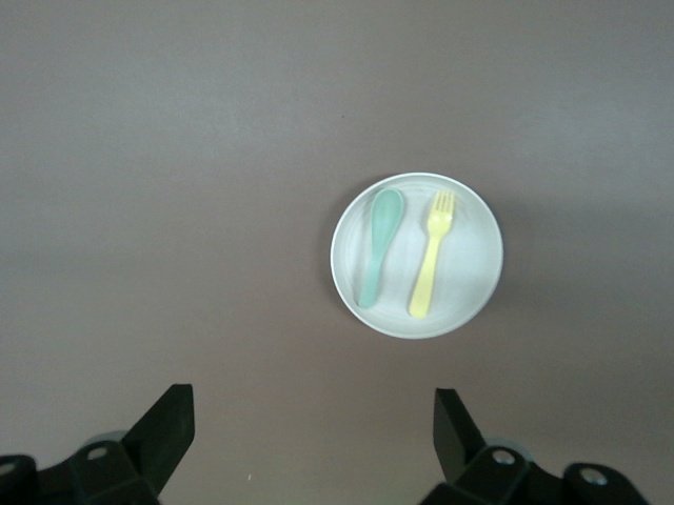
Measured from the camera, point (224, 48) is 17.8 in away.
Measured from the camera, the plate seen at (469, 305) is 19.7 in away.
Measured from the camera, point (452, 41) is 17.5 in away.
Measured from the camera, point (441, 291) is 20.1 in away.
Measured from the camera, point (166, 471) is 5.1 in away.
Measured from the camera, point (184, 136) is 18.8 in away.
